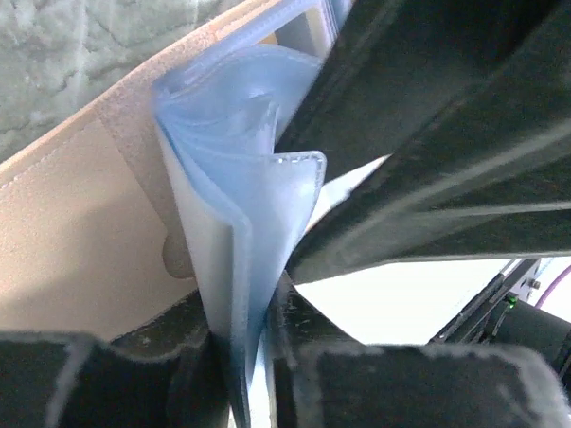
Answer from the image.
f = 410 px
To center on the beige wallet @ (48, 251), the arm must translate left.
